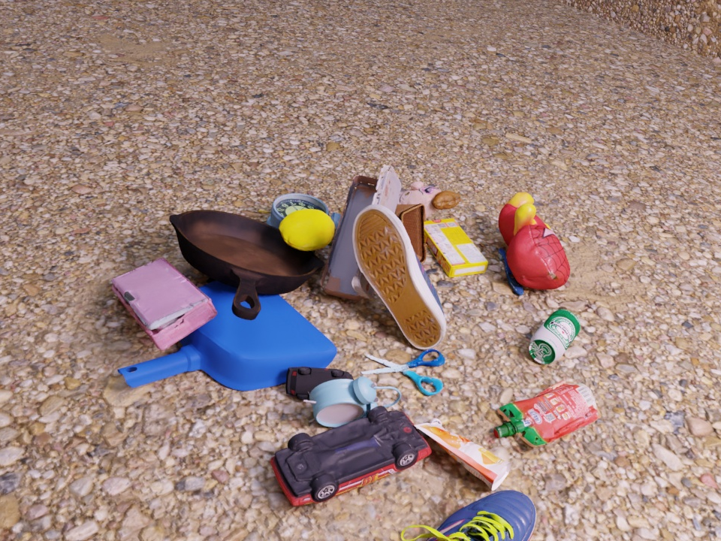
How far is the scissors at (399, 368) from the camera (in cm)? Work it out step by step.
Opposite edges: (365, 356), (445, 362)
True size across the line of sight ≈ 11.8 cm
Size in the image = √((445 − 365)² + (362 − 356)²) = 80 px
Focal length ≈ 690 px
Distance = focal length × true size / size in the image = 690 × 11.8 / 80 = 101.8 cm
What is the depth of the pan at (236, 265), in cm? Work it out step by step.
Opposite edges: (170, 215), (259, 313)
True size across the line of sight ≈ 19.8 cm
Size in the image = √((259 − 170)² + (313 − 215)²) = 132 px
Distance = focal length × true size / size in the image = 690 × 19.8 / 132 = 103.5 cm
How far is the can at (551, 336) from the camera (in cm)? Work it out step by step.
Opposite edges: (573, 314), (533, 360)
True size across the line of sight ≈ 9.5 cm
Size in the image = √((573 − 533)² + (360 − 314)²) = 61 px
Distance = focal length × true size / size in the image = 690 × 9.5 / 61 = 107.5 cm
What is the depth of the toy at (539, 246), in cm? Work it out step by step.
Opposite edges: (517, 192), (552, 289)
True size across the line of sight ≈ 18.3 cm
Size in the image = √((552 − 517)² + (289 − 192)²) = 103 px
Distance = focal length × true size / size in the image = 690 × 18.3 / 103 = 122.6 cm
